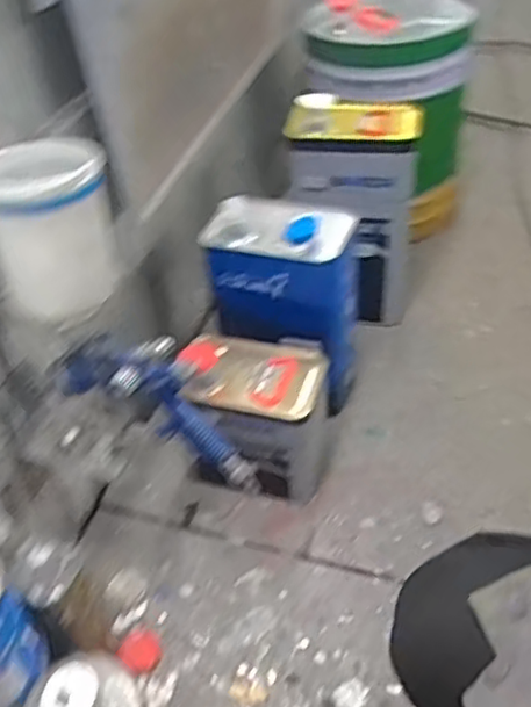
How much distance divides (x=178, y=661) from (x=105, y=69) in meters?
0.61

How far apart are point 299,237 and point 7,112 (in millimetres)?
357

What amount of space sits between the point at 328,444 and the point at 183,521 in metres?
0.21

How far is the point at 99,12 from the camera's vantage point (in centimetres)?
73.2

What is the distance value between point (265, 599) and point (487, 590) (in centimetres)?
43.2

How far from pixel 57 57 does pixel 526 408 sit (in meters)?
0.73

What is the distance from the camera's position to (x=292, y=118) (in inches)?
40.45

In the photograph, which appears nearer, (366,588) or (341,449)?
(366,588)

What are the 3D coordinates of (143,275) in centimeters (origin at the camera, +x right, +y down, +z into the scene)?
(-17.1, -10.9, 105.2)

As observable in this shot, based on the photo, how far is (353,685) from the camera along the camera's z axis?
2.487ft

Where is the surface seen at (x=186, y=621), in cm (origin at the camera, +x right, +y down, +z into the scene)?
(-8.8, 29.8, 81.7)

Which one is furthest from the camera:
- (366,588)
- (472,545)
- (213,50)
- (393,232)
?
(393,232)

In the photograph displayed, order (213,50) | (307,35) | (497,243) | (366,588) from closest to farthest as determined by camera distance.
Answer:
(366,588) → (213,50) → (307,35) → (497,243)

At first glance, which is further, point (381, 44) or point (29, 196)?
point (381, 44)

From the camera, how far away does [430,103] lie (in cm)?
131.5

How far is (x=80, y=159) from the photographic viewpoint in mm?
570

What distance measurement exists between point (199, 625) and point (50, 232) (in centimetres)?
47.5

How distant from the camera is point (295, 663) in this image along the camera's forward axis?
2.554 feet

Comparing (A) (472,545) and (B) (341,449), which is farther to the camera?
(B) (341,449)

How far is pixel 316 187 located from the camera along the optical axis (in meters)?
1.06

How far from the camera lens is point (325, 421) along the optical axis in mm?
996

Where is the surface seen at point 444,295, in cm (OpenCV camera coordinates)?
(28.3, -9.1, 121.1)

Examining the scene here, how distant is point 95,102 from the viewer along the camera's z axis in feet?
2.38
